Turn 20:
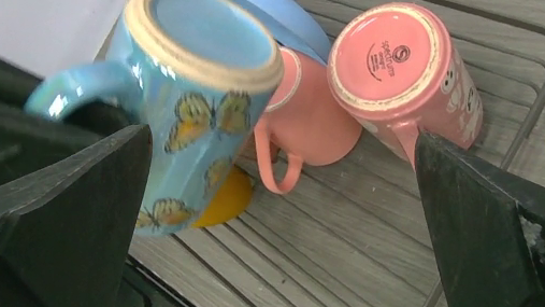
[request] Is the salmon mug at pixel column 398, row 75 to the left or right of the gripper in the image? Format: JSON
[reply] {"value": "right"}
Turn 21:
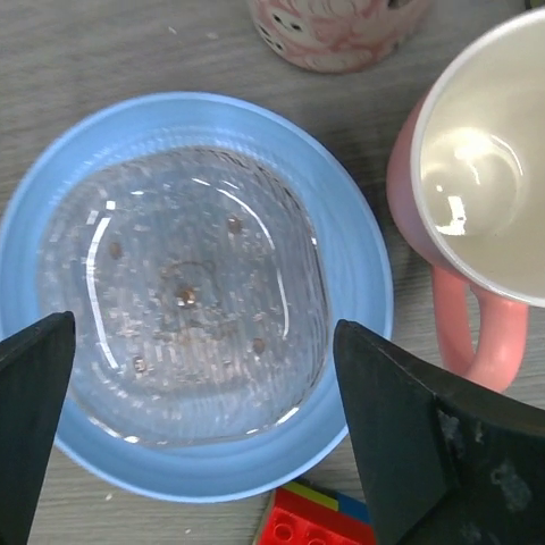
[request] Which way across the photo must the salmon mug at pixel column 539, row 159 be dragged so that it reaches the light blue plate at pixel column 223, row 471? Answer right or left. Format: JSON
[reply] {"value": "left"}
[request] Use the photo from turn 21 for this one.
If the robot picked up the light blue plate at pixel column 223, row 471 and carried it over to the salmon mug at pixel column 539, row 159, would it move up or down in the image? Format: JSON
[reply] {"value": "up"}
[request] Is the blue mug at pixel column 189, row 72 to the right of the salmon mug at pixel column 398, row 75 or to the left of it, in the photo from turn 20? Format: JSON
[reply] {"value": "left"}
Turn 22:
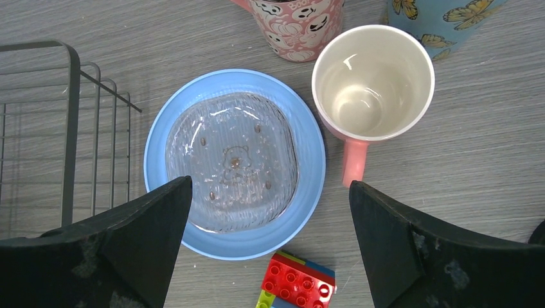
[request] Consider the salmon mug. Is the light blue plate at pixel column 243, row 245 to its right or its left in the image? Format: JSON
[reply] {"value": "left"}
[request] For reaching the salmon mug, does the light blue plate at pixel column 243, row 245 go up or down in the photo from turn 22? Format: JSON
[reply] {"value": "up"}
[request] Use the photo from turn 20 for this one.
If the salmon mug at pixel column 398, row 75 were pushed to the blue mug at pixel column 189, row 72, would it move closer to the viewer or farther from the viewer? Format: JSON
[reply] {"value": "closer"}
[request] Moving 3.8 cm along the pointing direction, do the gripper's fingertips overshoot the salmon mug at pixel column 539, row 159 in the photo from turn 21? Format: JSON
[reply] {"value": false}
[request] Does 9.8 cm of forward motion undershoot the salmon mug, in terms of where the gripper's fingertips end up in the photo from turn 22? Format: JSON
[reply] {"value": true}
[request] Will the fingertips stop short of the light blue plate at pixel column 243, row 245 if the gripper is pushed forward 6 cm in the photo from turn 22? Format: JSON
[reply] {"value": false}
